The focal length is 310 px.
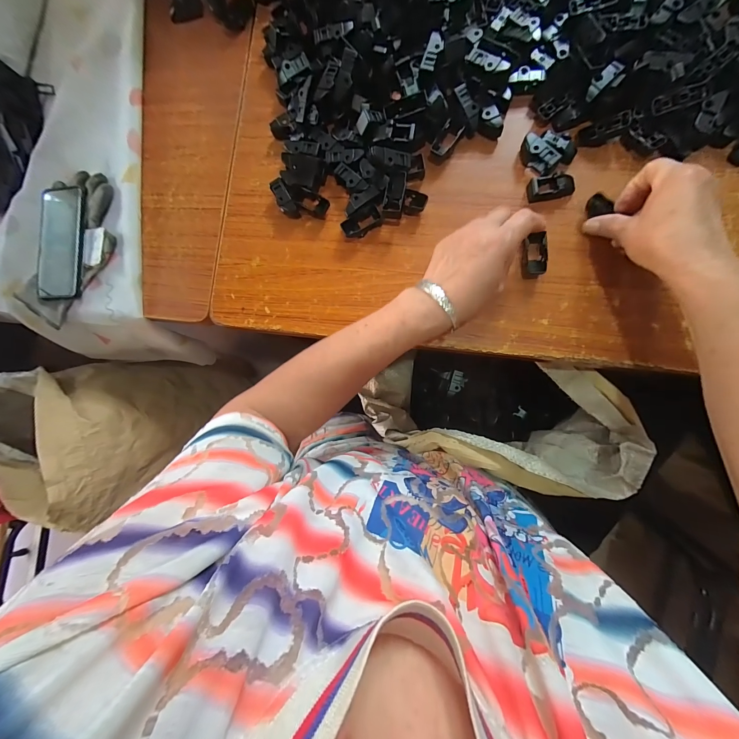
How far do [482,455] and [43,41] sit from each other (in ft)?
2.984

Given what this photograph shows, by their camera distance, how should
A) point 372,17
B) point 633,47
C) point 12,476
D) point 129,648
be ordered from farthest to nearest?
1. point 12,476
2. point 372,17
3. point 633,47
4. point 129,648

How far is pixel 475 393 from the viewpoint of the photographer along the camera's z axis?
1.753 feet

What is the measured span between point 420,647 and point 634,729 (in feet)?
0.335

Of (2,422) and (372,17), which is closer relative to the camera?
(372,17)

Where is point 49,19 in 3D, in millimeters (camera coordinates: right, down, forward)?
(-504, -552, 492)

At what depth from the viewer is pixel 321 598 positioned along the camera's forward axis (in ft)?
0.542

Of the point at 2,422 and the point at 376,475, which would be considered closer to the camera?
the point at 376,475

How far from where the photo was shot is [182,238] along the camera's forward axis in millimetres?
431

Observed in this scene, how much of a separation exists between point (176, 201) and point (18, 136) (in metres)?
0.268

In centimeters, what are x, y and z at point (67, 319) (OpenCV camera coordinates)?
(-43.9, -7.3, 45.3)

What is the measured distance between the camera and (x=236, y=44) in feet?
1.461

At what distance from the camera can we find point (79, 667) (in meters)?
0.109

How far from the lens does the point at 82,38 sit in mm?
466

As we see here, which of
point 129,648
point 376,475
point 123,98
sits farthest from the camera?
point 123,98

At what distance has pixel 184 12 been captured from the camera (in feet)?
1.493

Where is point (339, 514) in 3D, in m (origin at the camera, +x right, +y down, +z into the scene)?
(-0.021, 0.104, 0.223)

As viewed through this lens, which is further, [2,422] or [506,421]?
[2,422]

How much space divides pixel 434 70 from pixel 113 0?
0.507 meters

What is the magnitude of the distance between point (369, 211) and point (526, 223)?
0.185 metres

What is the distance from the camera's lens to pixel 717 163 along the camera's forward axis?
0.343 m

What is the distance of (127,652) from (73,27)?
2.639 feet

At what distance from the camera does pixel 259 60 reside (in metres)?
0.430
